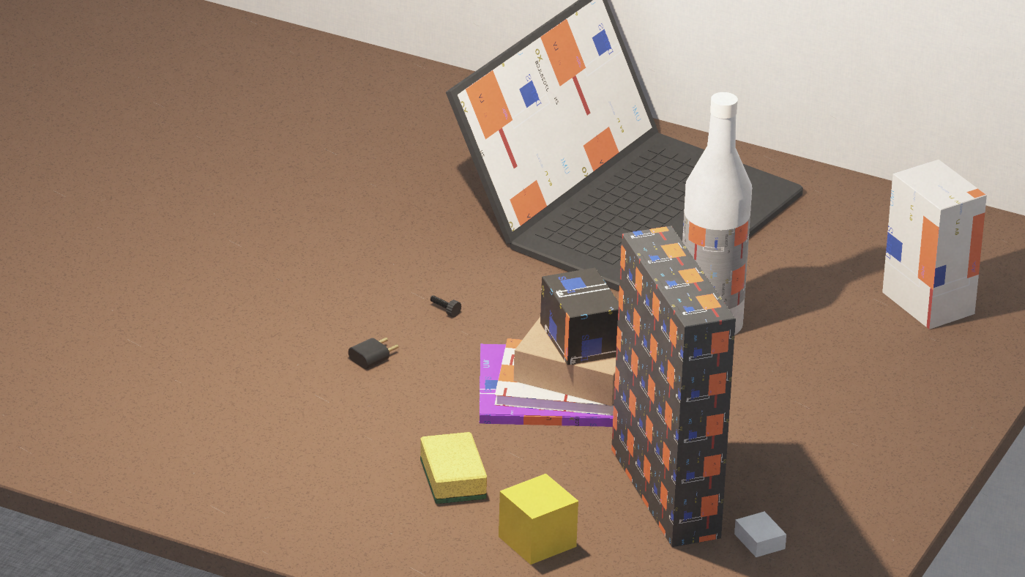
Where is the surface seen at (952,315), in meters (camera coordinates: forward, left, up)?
(5.038, -0.515, -0.031)

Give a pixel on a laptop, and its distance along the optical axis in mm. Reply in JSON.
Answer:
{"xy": [580, 146], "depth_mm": 5256}

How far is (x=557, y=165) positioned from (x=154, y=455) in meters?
0.72

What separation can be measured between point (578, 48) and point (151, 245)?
0.58 m

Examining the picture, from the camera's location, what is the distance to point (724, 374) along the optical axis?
4.55m

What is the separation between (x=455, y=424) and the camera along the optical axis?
190.42 inches

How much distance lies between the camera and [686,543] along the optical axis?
183.22 inches

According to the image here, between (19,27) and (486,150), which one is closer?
(486,150)

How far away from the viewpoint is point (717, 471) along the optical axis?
15.138 feet

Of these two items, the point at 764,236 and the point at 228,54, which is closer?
the point at 764,236

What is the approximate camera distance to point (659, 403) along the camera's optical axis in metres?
4.62

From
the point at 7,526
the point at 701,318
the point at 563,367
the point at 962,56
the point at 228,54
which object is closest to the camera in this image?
the point at 701,318

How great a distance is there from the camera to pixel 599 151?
528.2cm

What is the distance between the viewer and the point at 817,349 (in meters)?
4.99

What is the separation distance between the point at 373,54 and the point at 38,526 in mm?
863

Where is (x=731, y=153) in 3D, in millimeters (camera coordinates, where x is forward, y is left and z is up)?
(4892, -249, 153)

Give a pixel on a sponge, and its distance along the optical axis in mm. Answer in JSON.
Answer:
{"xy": [453, 468], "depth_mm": 4710}

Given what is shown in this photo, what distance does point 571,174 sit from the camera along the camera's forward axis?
5.24 meters

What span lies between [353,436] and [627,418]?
0.32 metres
